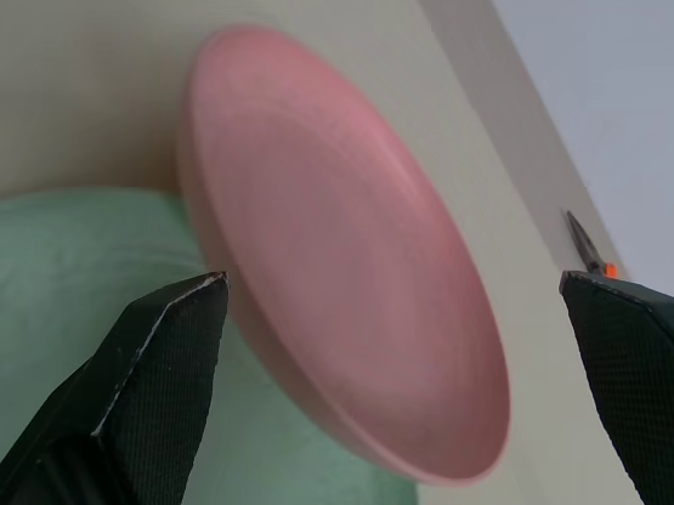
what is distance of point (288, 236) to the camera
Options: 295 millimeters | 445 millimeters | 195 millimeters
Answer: 195 millimeters
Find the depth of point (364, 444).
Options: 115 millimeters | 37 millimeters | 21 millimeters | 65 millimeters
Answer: 115 millimeters
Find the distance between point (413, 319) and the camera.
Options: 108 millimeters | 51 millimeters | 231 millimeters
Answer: 231 millimeters
